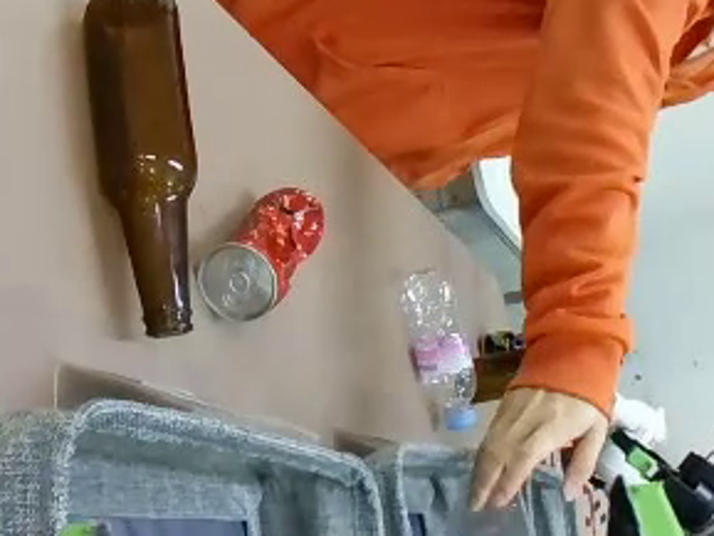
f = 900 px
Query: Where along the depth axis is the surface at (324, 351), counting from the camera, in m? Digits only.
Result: 0.696
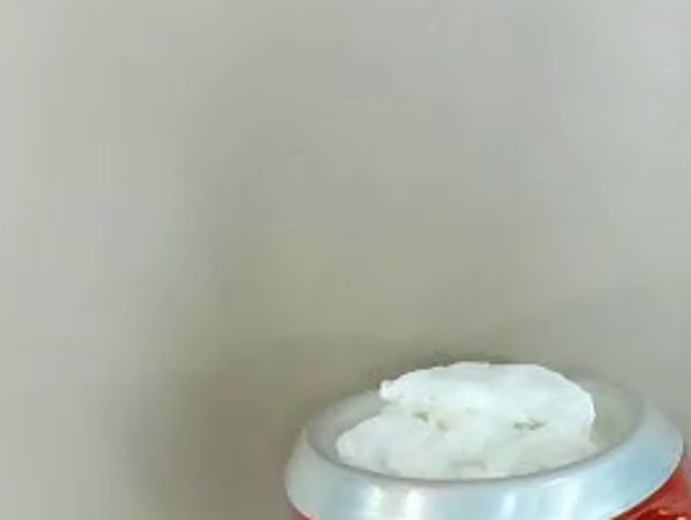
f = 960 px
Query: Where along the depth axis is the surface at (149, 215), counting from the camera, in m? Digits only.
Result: 0.147
